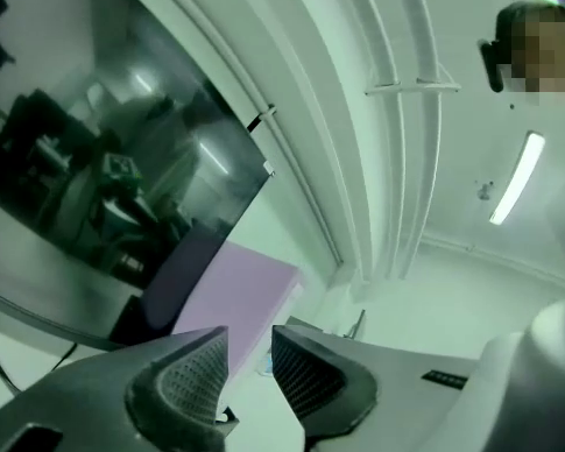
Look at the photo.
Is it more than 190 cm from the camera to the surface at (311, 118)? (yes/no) No.
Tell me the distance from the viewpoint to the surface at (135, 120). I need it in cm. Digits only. 12.3
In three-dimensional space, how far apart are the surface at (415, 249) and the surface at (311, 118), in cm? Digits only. 155.6
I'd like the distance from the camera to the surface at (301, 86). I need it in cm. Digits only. 66.7
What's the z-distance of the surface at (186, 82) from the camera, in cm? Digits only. 15.2
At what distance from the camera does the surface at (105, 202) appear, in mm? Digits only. 118
